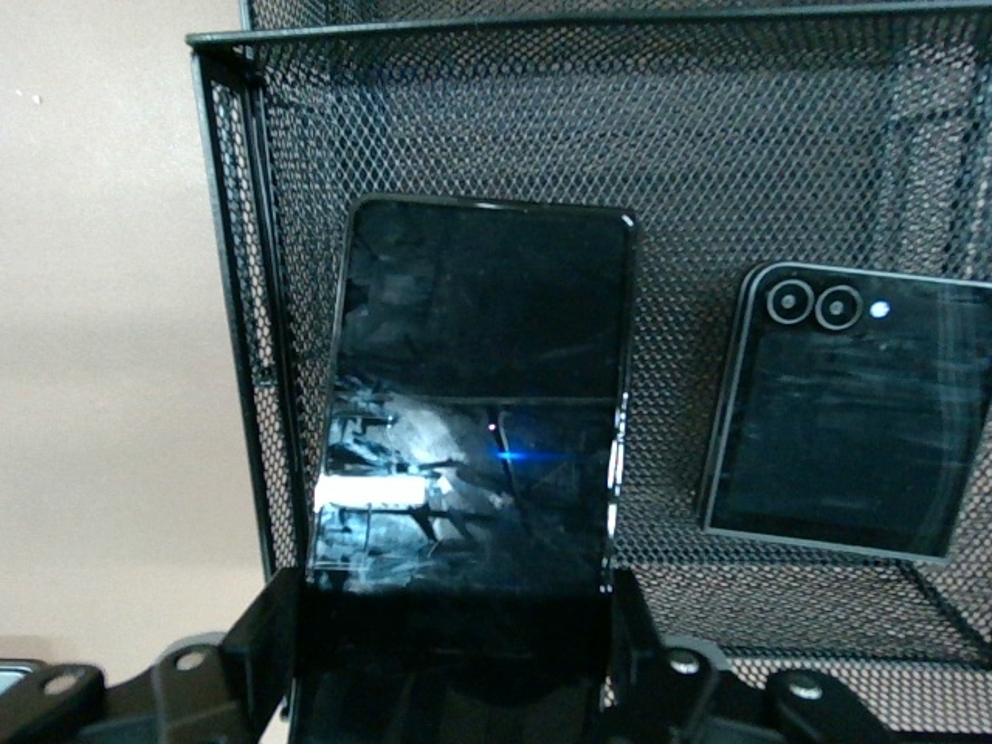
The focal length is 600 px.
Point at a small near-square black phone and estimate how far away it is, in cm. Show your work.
Location: (848, 417)
Endpoints: (832, 548), (869, 272)
Size in the image = √((869 − 832)² + (548 − 272)²) = 278 px
Actual size ≈ 8.3 cm
Distance = focal length × actual size ÷ size in the image = 600 × 8.3 ÷ 278 = 17.9 cm
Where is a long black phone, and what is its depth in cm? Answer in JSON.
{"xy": [473, 402], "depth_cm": 14.2}
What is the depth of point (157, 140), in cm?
30.1
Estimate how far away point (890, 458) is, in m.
0.174
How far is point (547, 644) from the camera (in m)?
0.137
